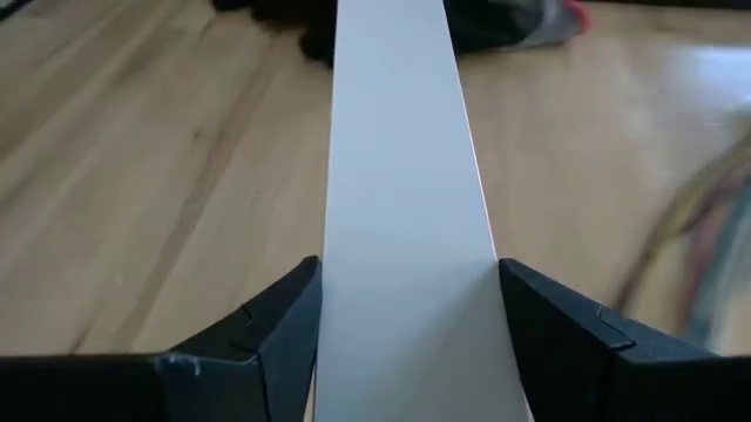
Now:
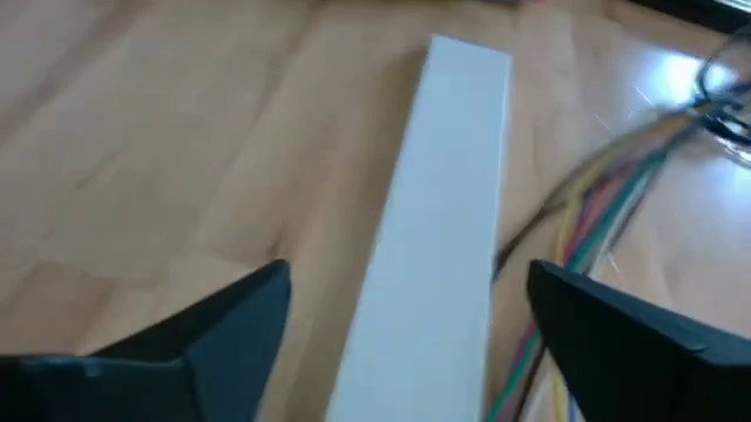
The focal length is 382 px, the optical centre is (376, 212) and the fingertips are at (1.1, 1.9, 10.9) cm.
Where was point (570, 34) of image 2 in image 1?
[624, 58]
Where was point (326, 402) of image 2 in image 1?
out of view
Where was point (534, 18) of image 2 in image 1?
[583, 50]
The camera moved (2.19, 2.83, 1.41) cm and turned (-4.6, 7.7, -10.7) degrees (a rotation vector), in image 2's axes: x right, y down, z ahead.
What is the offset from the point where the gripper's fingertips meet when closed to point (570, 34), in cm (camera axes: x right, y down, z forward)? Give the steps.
In image 1: (624, 58)
Lens distortion: small
With the camera's turn undone = (624, 58) rotated by (4.6, -7.7, 10.7) degrees = (588, 78)
Shift in y = 78 − 34 = 44 px
Pixels from centre = 78 − 212 = -134 px
Depth = (focal length × move down − pixels from centre × move ahead) ÷ shift = (382 × 2.83 − (-134) × 1.41) ÷ 44 = (1081.06 − (-188.94)) ÷ 44 = 1270 ÷ 44 = 28.9 cm
Right of the camera ≈ 14.9 cm
Down from the camera ≈ -13.6 cm
From the fingertips = (right, down, depth) − fingertips = (14.9, -13.6, 28.9) − (1.1, 1.9, 10.9) = (13.8, -15.5, 18.0) cm
Would the fingertips close on that exact spot? no
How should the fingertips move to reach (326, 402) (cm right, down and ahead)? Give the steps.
In image 1: out of view, so can't triangulate
Depth ≈ 13.1 cm
Right of the camera = (x − centre x) × depth ÷ focal length = (326 − 376) × 13.1 ÷ 382 = -1.7 cm
Down from the camera = (y − centre y) × depth ÷ focal length = (402 − 212) × 13.1 ÷ 382 = 6.5 cm
From the fingertips = (right, down, depth) − fingertips = (-1.7, 6.5, 13.1) − (1.1, 1.9, 10.9) = (-2.8, 4.6, 2.2) cm
Would the fingertips close on that exact spot? no
